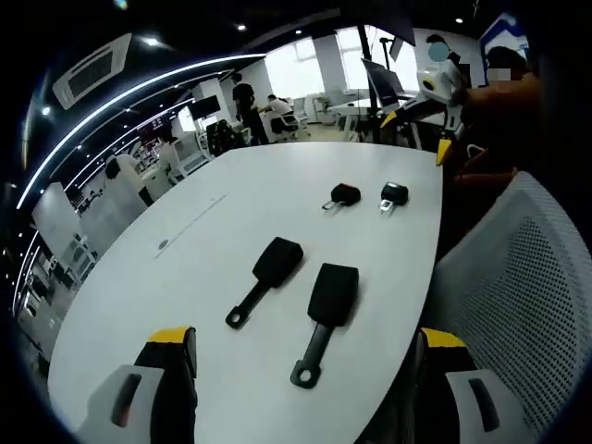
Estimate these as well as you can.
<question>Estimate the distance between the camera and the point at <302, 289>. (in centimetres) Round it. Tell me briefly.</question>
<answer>It's roughly 27 cm from the lens.</answer>
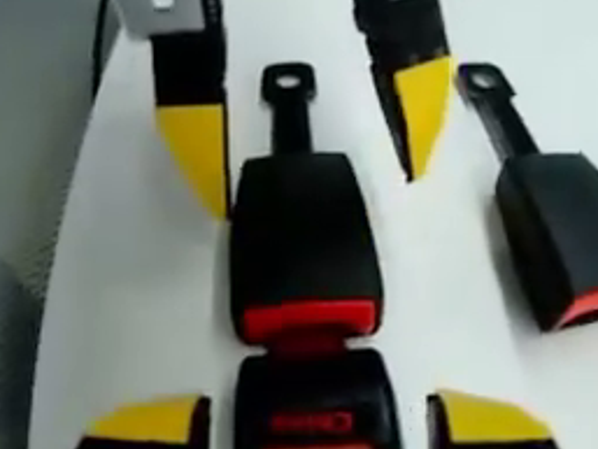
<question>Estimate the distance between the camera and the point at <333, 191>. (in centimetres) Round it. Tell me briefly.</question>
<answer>It's roughly 18 cm from the lens.</answer>
